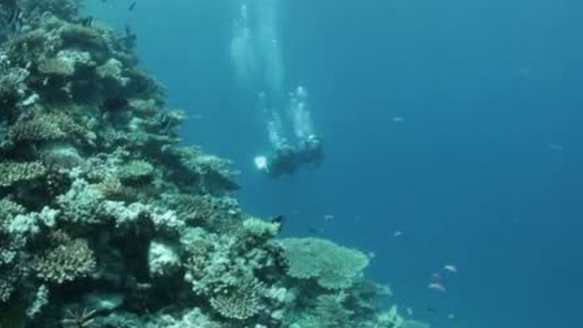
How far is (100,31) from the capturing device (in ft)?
46.4

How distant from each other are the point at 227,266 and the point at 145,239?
1.11 meters

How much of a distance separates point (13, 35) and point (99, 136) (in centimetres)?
323

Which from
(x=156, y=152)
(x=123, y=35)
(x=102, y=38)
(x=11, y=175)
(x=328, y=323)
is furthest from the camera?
(x=123, y=35)

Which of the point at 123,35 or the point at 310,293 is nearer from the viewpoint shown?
the point at 310,293

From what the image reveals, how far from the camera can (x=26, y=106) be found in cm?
849

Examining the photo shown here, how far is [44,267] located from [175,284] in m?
1.71

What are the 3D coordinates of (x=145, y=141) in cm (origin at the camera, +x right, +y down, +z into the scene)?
(-279, -42, 1097)

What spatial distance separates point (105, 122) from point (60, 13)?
619 cm

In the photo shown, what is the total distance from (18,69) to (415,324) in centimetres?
1209

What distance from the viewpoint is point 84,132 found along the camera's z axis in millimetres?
9253

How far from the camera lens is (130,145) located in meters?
10.6

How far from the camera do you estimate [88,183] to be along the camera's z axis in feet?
25.7

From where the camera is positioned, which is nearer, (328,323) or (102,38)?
(328,323)

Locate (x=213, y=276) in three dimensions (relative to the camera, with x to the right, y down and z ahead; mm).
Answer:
(-995, 1434, 7203)

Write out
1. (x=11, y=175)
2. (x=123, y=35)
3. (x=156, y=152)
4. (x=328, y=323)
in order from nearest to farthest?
(x=11, y=175)
(x=328, y=323)
(x=156, y=152)
(x=123, y=35)

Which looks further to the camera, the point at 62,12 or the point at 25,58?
the point at 62,12

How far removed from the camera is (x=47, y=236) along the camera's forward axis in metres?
6.55

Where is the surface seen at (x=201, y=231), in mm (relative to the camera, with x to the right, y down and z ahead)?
(-1339, 1006, 8466)

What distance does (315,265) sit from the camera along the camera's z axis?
1059 centimetres

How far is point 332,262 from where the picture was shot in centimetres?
1124

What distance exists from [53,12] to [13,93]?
8286 millimetres

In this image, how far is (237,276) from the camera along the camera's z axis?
24.6 feet
